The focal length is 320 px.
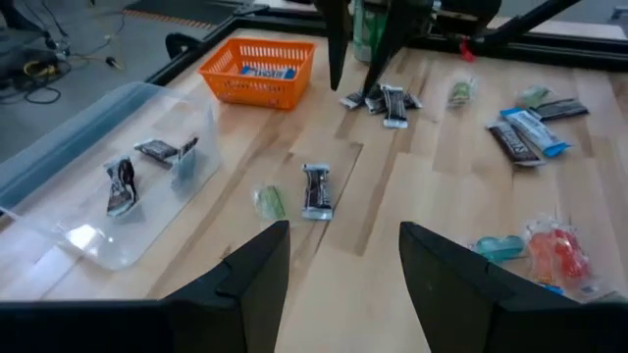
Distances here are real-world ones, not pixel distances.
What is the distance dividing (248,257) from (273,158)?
1.084 ft

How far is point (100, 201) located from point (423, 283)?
398 mm

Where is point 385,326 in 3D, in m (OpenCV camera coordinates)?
(0.056, 0.120, 0.259)

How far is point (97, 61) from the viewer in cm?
254.5

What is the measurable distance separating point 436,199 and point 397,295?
12.0 cm

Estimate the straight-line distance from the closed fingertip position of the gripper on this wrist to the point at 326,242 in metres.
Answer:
0.210

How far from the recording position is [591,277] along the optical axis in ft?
0.881

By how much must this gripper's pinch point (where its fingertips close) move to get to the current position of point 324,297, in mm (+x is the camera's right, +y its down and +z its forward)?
(-4, 85, 169)

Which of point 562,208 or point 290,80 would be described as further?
point 290,80

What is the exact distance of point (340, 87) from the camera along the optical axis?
501 millimetres

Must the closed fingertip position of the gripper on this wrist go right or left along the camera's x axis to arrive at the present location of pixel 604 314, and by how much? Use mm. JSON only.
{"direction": "right", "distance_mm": 26}

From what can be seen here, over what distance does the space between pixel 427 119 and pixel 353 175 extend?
14.7 cm

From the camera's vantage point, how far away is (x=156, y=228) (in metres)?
0.337

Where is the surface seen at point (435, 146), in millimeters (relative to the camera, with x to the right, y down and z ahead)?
(149, -41, 399)

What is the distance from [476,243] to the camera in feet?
0.997

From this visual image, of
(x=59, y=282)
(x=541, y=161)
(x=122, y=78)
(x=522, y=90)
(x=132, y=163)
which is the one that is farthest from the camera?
(x=122, y=78)

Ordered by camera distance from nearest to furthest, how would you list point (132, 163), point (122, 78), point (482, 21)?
point (482, 21), point (132, 163), point (122, 78)

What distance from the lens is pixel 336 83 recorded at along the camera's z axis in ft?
0.918

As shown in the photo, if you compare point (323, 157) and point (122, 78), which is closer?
point (323, 157)

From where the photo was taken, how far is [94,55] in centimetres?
262.1

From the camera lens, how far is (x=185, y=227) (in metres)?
0.337

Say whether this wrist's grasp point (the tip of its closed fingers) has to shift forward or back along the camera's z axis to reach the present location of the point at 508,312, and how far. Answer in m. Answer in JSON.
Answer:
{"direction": "back", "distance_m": 0.054}

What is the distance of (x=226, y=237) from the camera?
0.325 metres

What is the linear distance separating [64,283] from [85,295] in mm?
30

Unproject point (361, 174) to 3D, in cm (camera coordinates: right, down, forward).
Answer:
(5.3, -0.6, 37.4)

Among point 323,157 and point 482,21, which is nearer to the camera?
point 482,21

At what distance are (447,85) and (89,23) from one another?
381.3 cm
